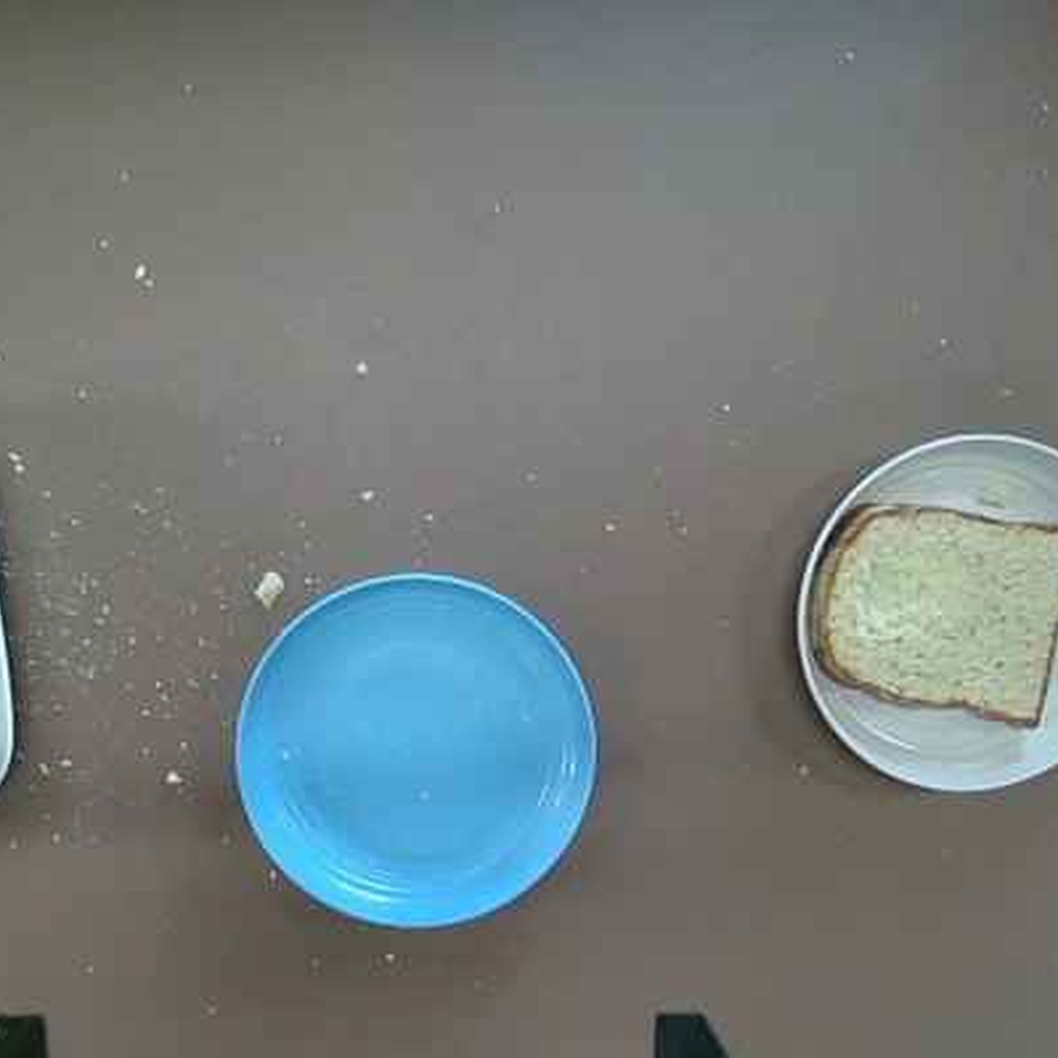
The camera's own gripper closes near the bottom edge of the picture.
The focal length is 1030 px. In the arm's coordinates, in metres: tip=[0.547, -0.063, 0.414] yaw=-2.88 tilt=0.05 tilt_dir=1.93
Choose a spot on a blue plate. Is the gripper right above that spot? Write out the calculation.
Blue plate: at (417, 746)
Where the gripper would land: (398, 658)
Gap right in the image ≈ 0.010 m
Gap up in the image ≈ -0.051 m
Image right, in the arm's axes = (cos(yaw), sin(yaw)) = (cos(-2.88), sin(-2.88)) = (-0.966, -0.259)
Image up, in the arm's axes = (-sin(yaw), cos(yaw)) = (0.259, -0.966)
Move = gap right × image right + gap up × image up = 0.010 × (-0.966, -0.259) + (-0.051) × (0.259, -0.966) = (-0.023, 0.047) m
Goal = tip + move = (0.547, -0.063) + (-0.023, 0.047) = (0.524, -0.016) m
Length of the move = √((-0.023)² + 0.047²) = 0.052 m
Lined up (within 0.02 m)? 0.052 ≥ 0.02, so no
